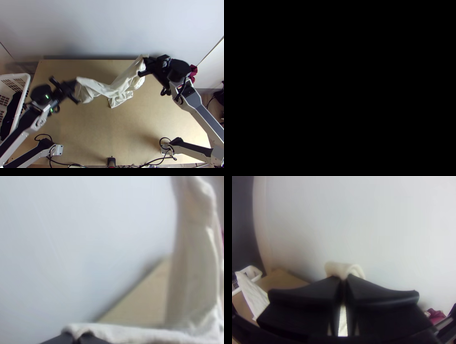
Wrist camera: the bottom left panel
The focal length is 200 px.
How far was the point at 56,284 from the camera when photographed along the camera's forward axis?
0.62 meters

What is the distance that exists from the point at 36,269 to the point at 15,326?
0.18 meters

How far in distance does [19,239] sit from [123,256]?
0.42 meters

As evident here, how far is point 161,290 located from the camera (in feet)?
2.09

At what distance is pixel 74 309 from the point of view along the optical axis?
0.67 meters

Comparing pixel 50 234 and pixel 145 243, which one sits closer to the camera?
pixel 50 234

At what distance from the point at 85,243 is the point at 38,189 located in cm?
23.8

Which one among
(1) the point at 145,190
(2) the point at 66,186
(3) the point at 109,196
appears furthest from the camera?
(1) the point at 145,190

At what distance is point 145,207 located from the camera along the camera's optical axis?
0.89 m

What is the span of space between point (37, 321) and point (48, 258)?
7.90 inches

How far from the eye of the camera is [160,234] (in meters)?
0.98

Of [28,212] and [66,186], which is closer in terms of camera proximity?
[28,212]

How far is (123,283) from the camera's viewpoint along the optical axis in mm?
824

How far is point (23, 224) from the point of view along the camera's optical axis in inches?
21.22

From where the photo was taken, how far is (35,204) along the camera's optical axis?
1.839ft

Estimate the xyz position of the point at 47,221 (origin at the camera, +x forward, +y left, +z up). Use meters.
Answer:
(0.590, 0.191, 0.121)

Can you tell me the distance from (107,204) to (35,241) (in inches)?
12.33

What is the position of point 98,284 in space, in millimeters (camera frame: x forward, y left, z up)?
(733, 49, -86)

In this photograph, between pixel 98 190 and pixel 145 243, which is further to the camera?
pixel 145 243

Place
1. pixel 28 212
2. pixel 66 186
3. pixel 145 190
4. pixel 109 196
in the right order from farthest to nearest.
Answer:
pixel 145 190 > pixel 109 196 > pixel 66 186 > pixel 28 212

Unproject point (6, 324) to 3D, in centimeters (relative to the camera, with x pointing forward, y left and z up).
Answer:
(51.2, 30.1, -18.5)

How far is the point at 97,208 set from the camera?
0.71 metres

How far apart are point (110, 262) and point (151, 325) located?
0.33 m
